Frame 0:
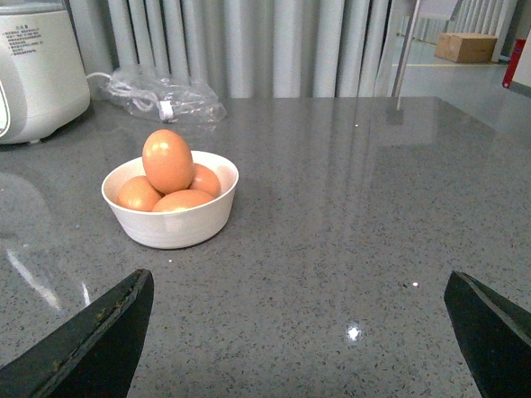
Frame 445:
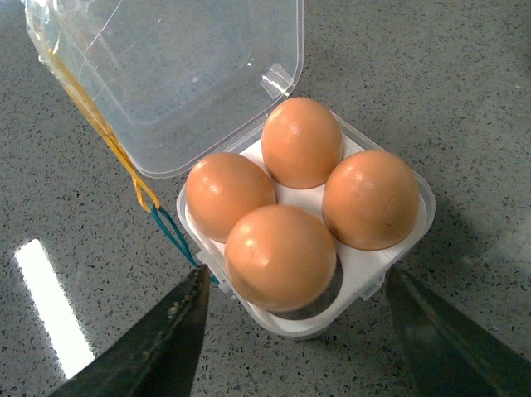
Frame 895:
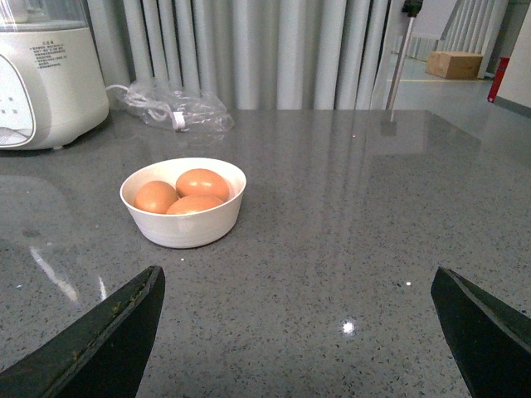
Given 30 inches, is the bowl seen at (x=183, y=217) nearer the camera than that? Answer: yes
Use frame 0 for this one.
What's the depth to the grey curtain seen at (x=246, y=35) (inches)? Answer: 27.3 inches
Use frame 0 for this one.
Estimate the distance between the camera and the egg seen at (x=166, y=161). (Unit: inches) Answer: 11.8 inches
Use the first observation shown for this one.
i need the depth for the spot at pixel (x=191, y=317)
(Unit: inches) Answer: 9.8 inches
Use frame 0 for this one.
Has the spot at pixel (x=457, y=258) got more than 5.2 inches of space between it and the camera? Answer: yes
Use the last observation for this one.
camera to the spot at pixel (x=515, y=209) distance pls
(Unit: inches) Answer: 14.9 inches
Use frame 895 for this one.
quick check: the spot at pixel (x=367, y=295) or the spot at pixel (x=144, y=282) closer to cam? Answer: the spot at pixel (x=144, y=282)
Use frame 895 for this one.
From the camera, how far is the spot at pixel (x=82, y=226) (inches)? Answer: 13.5 inches
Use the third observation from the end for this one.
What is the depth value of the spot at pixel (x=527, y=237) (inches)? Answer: 12.9 inches
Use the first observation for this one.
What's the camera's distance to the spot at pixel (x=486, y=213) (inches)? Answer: 14.2 inches
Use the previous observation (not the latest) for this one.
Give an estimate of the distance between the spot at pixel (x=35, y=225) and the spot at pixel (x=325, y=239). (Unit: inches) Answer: 8.0 inches
